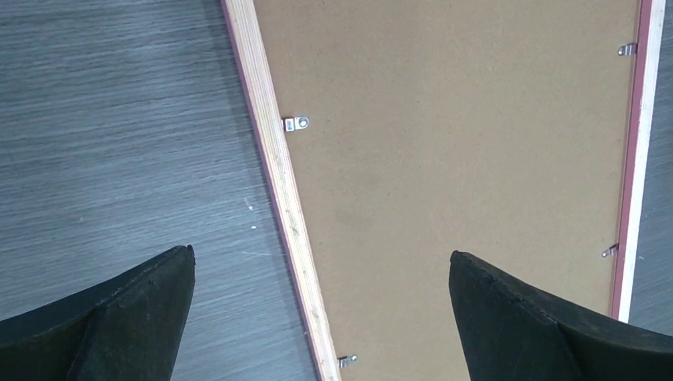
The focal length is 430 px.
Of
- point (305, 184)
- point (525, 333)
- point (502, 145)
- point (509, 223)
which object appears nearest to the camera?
point (525, 333)

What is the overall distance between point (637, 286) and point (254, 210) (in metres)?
0.446

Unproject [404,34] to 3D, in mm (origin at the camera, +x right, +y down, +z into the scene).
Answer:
(44, -102, 287)

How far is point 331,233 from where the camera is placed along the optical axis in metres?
0.311

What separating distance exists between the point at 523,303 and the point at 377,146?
0.217 m

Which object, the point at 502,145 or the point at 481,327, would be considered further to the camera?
the point at 502,145

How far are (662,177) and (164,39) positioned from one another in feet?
1.552

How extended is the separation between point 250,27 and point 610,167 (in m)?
0.340

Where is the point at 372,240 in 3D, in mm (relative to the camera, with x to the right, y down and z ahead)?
(27, 38, 326)

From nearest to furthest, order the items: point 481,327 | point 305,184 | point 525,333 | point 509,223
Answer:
point 525,333, point 481,327, point 305,184, point 509,223

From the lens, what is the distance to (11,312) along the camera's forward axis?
0.834ft

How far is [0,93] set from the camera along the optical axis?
22.1cm

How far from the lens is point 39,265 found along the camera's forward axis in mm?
252

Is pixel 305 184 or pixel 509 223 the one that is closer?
pixel 305 184

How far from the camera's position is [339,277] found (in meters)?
0.325

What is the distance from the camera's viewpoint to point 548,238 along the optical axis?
0.394m

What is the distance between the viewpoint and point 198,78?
0.835ft

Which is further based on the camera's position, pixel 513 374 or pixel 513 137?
pixel 513 137

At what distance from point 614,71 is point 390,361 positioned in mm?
307

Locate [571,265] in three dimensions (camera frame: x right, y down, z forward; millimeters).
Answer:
(226, 72, 417)

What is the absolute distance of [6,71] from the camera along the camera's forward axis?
21.9cm

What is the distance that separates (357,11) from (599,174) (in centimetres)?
27.3

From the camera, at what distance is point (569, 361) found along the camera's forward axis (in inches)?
2.94
